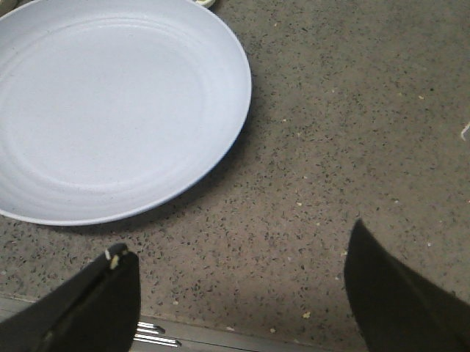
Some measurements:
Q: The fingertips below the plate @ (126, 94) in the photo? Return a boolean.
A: true
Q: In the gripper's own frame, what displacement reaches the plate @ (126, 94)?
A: left 3.6 inches; up 0.9 inches; forward 8.0 inches
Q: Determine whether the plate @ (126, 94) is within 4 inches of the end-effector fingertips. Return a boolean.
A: false
